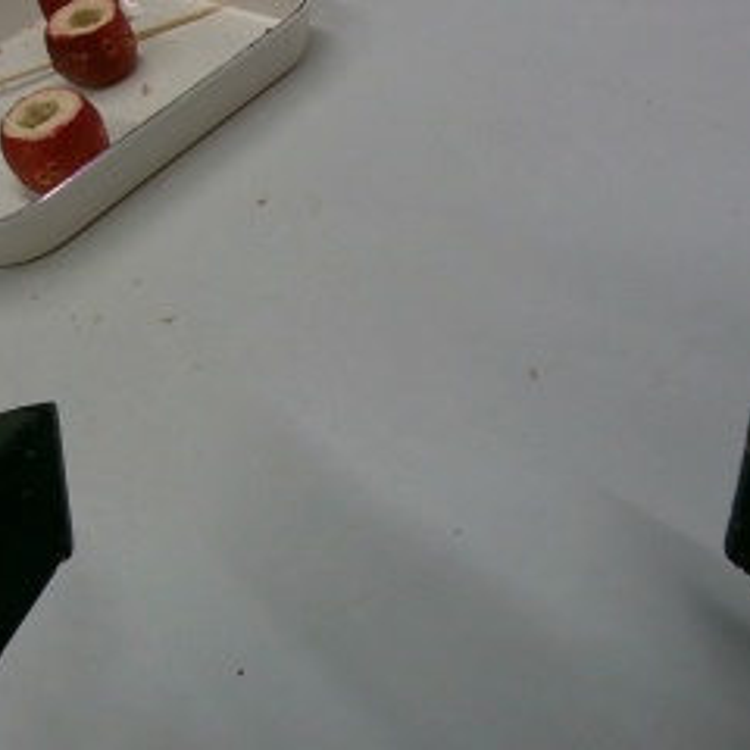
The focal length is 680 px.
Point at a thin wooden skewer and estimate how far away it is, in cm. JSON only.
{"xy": [4, 79], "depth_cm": 25.8}
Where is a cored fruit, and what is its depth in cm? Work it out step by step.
Pixel: (51, 129)
Edge pixels: (11, 165), (90, 103)
Span in the image = sqrt((90 - 11)^2 + (165 - 103)^2) = 100 px
Physical span: about 2.9 cm
Depth = focal length * physical span / span in the image = 680 * 2.9 / 100 = 19.7 cm
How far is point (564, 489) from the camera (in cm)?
12.0
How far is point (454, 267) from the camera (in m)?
0.158
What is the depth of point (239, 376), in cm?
15.1
